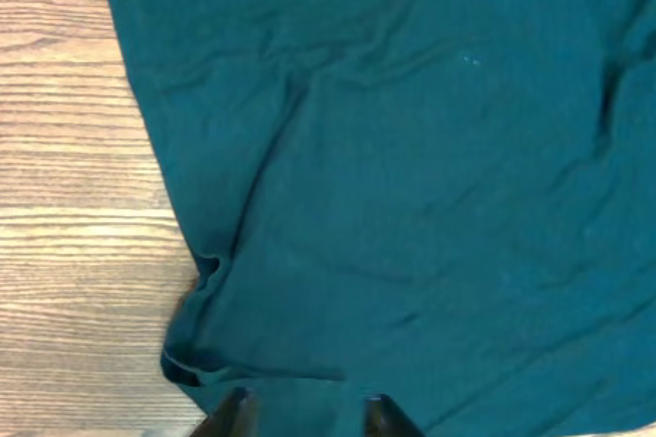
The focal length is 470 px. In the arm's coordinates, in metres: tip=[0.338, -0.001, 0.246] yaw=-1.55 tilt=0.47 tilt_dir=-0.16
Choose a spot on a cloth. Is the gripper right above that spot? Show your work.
Cloth: pixel (466, 159)
Going straight down, the gripper lands at: (278, 293)
Error right in the image ≈ 0.143 m
Error up in the image ≈ 0.104 m
Image right, in the arm's axes = (cos(yaw), sin(yaw)) = (cos(-1.55), sin(-1.55)) = (0.021, -1.000)
Image up, in the arm's axes = (-sin(yaw), cos(yaw)) = (1.000, 0.021)
Move = error right * image right + error up * image up = 0.143 * (0.021, -1.000) + 0.104 * (1.000, 0.021) = (0.107, -0.141) m
Target = tip + move = (0.338, -0.001) + (0.107, -0.141) = (0.445, -0.142) m
Distance to move = sqrt(0.107^2 + (-0.141)^2) = 0.177 m
Lined up (within 0.02 m)? 0.177 >= 0.02, so no
